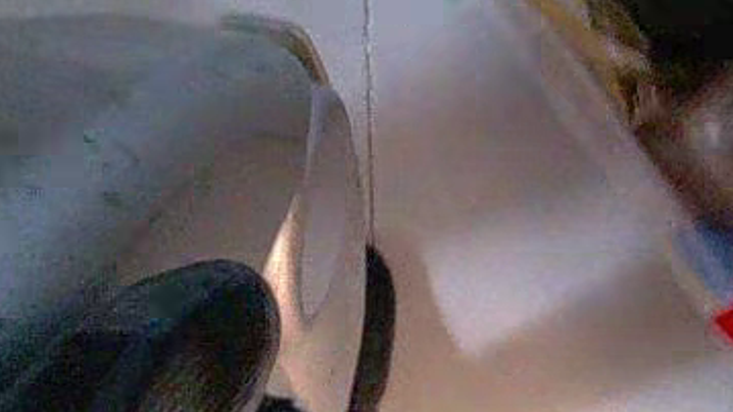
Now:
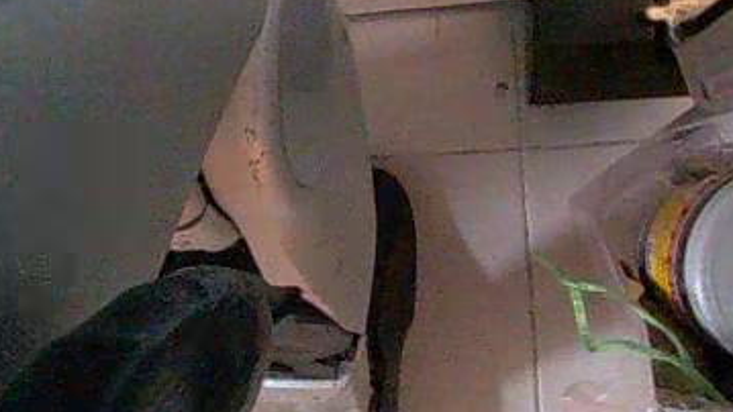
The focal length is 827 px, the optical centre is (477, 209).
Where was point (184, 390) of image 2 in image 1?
on the gripper
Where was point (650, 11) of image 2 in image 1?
out of view
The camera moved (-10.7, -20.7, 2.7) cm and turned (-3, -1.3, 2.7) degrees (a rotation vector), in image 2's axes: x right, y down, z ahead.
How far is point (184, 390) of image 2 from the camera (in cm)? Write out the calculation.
Match in image 1: it moves with the camera, so can't triangulate
Estimated depth ~ 7.7 cm
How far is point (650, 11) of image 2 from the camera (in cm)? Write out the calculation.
Match in image 1: out of view, so can't triangulate
Estimated depth ~ 46.1 cm
